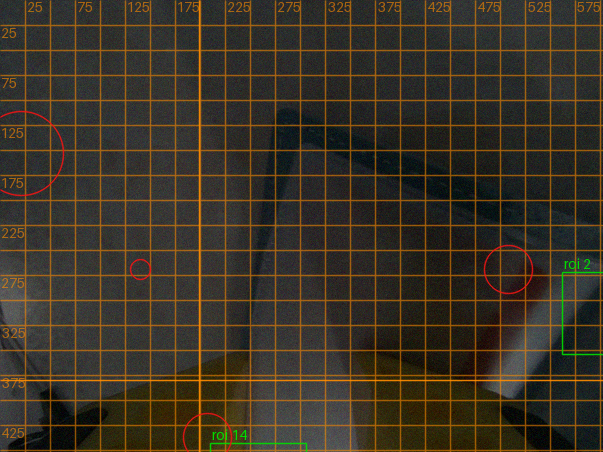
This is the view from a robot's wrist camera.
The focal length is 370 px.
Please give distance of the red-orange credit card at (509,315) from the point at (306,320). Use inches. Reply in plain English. 2.1 inches
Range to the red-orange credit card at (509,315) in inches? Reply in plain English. 2.8 inches, roughly.
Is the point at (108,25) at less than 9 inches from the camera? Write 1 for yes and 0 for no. 1
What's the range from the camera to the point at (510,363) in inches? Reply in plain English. It's 2.8 inches away.
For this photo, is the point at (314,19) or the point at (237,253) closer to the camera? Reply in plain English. The nearer one is the point at (314,19).
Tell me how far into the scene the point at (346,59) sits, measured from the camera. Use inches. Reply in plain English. 3.3 inches from the camera.
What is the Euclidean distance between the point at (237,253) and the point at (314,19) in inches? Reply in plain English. approx 2.9 inches
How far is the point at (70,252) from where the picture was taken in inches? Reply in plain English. 9.6 inches or so.
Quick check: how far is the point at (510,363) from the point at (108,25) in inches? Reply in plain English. Approximately 7.1 inches.
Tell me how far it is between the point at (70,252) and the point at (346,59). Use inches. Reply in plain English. Roughly 9.2 inches in a straight line.
